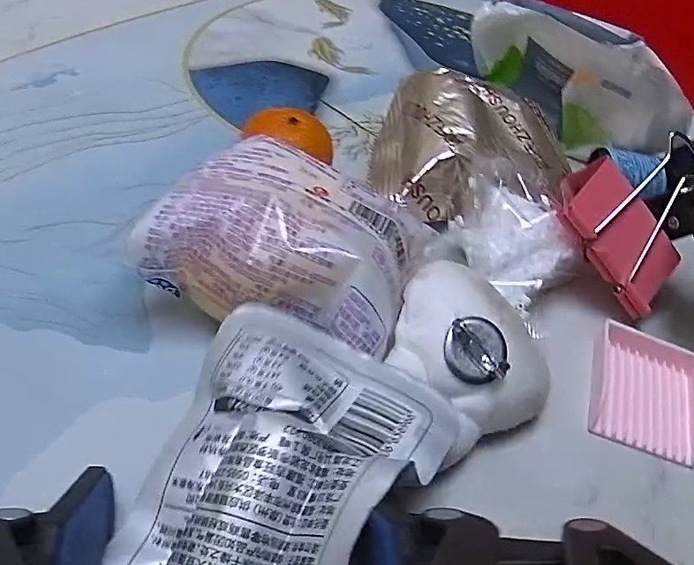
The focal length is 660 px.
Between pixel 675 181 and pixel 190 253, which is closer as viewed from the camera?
pixel 190 253

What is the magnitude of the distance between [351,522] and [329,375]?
0.04 meters

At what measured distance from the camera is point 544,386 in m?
0.19

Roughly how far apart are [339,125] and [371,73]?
6.5 cm

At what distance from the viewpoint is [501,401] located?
0.591ft

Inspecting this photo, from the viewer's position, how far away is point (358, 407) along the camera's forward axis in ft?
0.49

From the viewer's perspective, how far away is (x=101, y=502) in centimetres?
12.7

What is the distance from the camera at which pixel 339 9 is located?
0.42 meters

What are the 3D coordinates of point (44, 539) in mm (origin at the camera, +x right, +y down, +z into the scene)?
(-49, 43, 95)

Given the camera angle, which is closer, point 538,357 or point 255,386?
point 255,386

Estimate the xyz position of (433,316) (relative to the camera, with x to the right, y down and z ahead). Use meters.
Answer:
(0.024, 0.009, 0.184)

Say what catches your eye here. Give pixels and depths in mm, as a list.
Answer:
- pink ridged tray [650, 394]: 212 mm
- white plush toy [482, 363]: 178 mm
- silver printed pouch [261, 514]: 130 mm

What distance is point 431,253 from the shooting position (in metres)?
0.22

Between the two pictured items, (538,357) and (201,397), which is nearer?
(201,397)

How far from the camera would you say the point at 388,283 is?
0.621 ft

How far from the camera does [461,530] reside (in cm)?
10.0

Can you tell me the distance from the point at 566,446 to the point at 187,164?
0.18 metres

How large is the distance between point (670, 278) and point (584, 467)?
0.12m
